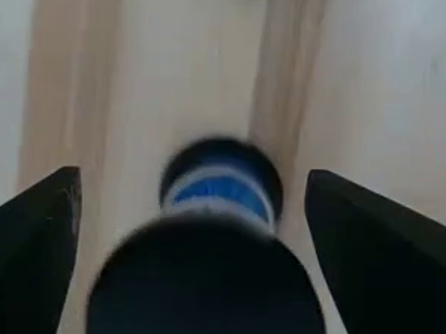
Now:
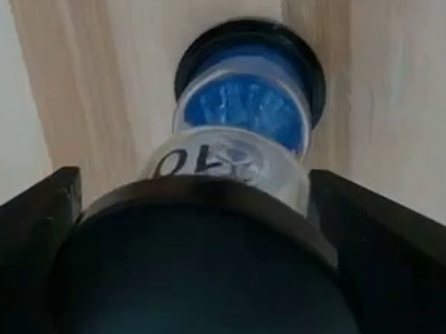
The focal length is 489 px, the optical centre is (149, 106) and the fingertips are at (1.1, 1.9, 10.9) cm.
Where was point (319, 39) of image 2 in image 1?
[277, 163]
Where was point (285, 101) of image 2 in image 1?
[257, 201]
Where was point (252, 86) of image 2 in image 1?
[233, 186]
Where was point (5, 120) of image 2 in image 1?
out of view
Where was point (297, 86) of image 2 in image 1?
[265, 192]
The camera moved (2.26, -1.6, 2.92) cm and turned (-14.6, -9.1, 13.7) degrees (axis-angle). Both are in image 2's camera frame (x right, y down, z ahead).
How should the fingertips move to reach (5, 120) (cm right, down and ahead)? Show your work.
Match in image 1: out of view, so can't triangulate
Depth: about 18.7 cm
Right of the camera = (x - centre x) * depth / focal length = (5 - 149) * 18.7 / 489 = -5.5 cm
Down from the camera = (y - centre y) * depth / focal length = (120 - 106) * 18.7 / 489 = 0.5 cm
Offset = (right, down, depth) - fingertips = (-5.5, 0.5, 18.7) - (1.1, 1.9, 10.9) = (-6.6, -1.4, 7.8) cm
Between the fingers? no
